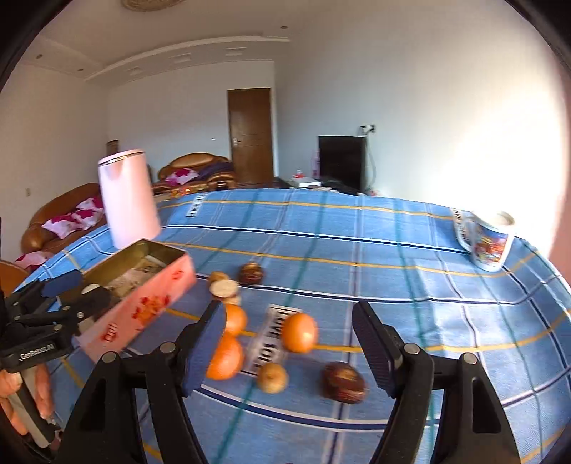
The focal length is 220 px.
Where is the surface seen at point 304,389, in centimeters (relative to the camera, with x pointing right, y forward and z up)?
(1.4, 15.6, -12.2)

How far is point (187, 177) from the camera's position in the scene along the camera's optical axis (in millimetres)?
3143

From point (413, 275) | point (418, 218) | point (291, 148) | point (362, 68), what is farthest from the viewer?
point (291, 148)

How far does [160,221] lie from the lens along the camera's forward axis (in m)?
0.52

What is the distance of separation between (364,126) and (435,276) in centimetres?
167.3

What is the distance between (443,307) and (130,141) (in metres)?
4.85

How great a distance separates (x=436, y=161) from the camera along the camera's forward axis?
100.9 cm

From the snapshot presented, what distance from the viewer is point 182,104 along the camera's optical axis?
3182 millimetres

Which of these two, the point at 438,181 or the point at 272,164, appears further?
the point at 272,164

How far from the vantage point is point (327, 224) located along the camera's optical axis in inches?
16.46

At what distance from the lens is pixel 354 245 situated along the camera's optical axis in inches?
14.69

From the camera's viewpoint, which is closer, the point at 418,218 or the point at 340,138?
the point at 418,218

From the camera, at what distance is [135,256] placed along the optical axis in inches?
12.89

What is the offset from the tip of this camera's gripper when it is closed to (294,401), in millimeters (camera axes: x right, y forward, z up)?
(4, 17, -90)

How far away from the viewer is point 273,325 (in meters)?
0.23

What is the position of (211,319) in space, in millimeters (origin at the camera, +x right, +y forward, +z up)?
(-35, 91, -33)

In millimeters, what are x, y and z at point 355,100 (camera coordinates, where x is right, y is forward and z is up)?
(594, 1557, 1284)

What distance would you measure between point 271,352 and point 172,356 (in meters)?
0.14

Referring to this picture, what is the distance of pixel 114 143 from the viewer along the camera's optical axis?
294.5 cm

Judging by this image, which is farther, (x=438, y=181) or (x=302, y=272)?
(x=438, y=181)

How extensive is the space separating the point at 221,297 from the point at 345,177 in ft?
5.65

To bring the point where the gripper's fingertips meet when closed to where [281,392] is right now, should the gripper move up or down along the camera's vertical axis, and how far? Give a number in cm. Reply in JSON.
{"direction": "down", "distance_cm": 8.7}

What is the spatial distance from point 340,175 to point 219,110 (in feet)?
10.44

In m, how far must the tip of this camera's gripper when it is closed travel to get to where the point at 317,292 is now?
0.15

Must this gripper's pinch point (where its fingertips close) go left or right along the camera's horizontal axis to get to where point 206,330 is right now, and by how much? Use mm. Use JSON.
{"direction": "left", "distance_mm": 36}

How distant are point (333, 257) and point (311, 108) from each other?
2734 millimetres

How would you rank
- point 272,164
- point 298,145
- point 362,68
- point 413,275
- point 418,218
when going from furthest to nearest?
point 272,164 > point 298,145 > point 362,68 > point 418,218 > point 413,275
